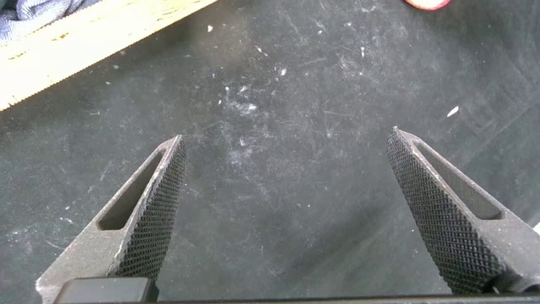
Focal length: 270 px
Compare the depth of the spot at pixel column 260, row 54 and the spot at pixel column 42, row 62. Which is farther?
spot at pixel column 260, row 54
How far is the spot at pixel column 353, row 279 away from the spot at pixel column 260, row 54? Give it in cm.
26.4
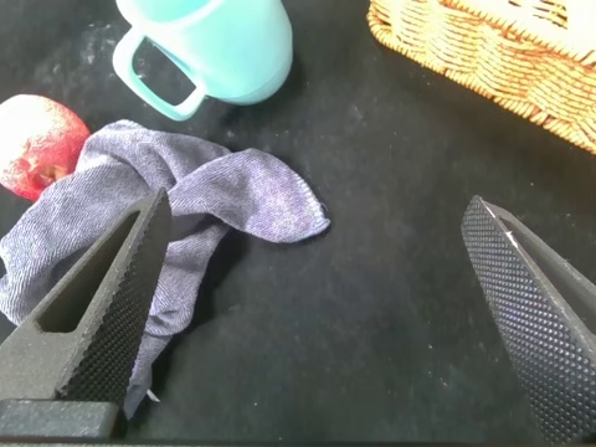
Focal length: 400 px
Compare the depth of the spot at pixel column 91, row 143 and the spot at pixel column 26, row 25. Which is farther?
spot at pixel column 26, row 25
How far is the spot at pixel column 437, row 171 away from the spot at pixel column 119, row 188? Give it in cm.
18.9
